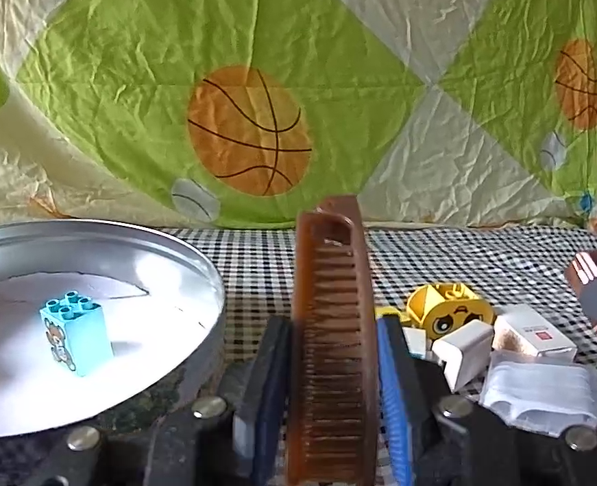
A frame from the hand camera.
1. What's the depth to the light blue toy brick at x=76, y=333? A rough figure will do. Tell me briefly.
It's about 224 millimetres away.
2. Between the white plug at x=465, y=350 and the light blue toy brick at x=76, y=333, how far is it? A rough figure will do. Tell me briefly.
The distance is about 236 millimetres.
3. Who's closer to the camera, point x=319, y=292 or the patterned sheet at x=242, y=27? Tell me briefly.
It's point x=319, y=292.
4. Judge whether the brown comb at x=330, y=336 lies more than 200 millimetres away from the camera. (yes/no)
No.
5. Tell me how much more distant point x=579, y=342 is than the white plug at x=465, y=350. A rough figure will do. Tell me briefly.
Point x=579, y=342 is 61 millimetres farther back.
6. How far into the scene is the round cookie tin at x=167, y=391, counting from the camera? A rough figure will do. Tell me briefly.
About 152 millimetres.
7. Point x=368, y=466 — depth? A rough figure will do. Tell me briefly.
The camera is 99 millimetres from point x=368, y=466.
